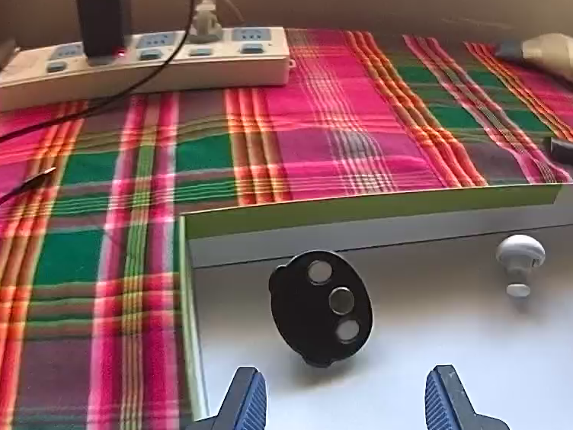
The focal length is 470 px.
Is the black oval disc wider than 20 mm in width?
(A) No
(B) Yes

B

Which way does the power strip need to move, left or right, to be horizontally centred in the photo?
(A) right
(B) left

A

For reaching the power strip, does the black oval disc go up or down in the picture?
(A) down
(B) up

B

Getting the power strip to the white mushroom-shaped knob means moving it which way on screen, right or left?
(A) left
(B) right

B

